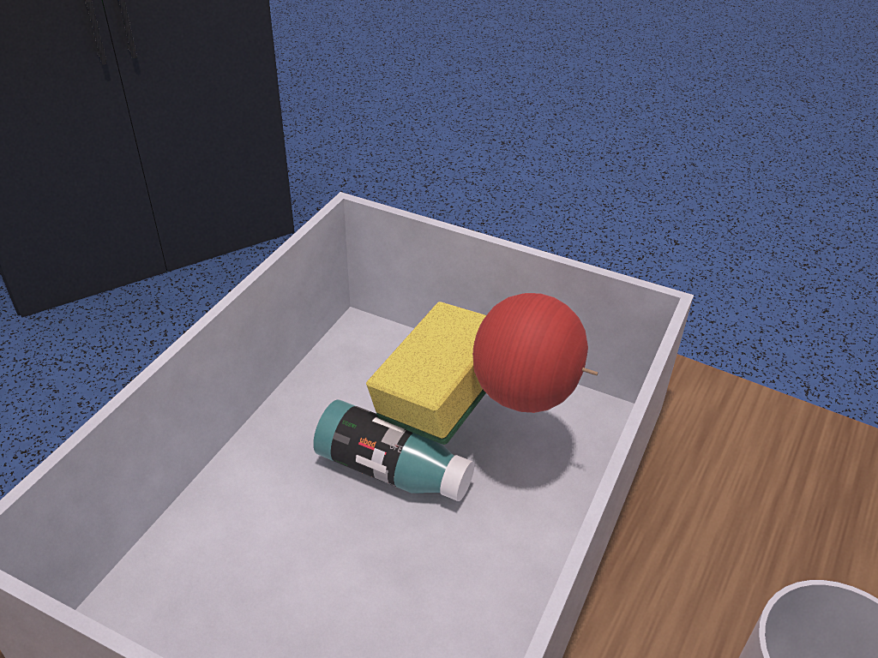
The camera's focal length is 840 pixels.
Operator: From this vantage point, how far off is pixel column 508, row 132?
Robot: Close to 2.65 m.
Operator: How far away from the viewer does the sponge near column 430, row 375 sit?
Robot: Looks like 0.58 m.
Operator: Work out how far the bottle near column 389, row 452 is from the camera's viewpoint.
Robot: 0.60 m, roughly.
